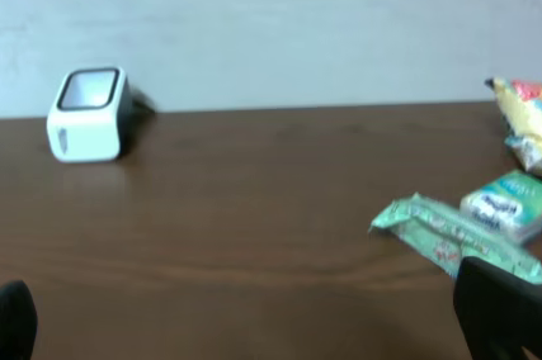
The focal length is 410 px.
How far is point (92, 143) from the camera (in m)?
0.50
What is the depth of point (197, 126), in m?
0.58
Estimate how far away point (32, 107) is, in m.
0.66
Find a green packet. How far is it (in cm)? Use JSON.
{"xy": [448, 238], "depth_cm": 29.9}
